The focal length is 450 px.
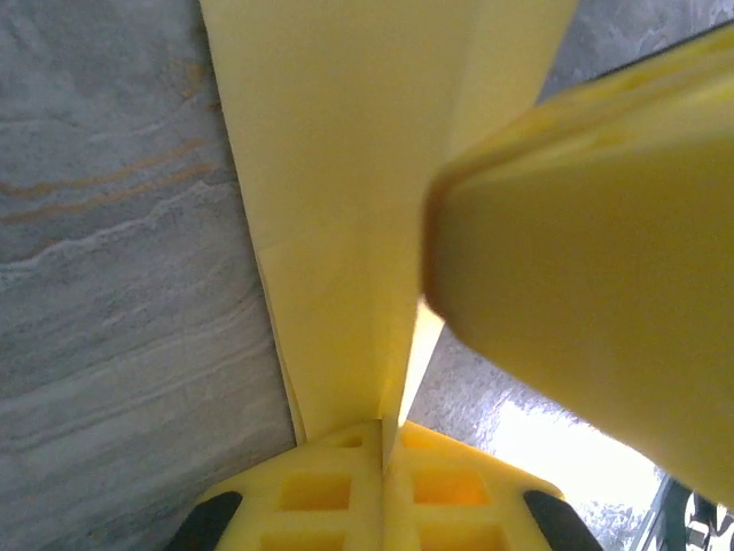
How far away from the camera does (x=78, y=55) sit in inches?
2.14

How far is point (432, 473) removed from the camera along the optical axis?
0.070 meters

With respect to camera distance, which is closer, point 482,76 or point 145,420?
point 145,420

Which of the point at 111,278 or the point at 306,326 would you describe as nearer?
the point at 111,278

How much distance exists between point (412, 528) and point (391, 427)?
0.028m

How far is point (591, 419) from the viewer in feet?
0.123

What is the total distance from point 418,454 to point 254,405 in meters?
0.029

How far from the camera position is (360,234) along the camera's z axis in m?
0.084

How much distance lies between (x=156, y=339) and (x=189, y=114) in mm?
33

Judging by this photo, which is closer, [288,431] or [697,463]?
[697,463]

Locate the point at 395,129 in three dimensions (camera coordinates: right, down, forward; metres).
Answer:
(0.004, -0.028, 0.087)

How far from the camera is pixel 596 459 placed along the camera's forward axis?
18.1 centimetres

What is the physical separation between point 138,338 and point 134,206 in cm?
1.8

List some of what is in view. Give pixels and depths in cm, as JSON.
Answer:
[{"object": "yellow paper", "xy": [333, 172], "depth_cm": 7.9}]

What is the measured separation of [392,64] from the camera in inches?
3.30

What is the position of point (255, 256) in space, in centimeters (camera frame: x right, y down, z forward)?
(-1.9, -0.3, 7.3)

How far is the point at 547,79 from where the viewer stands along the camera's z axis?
124mm

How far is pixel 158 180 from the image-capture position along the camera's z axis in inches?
2.45
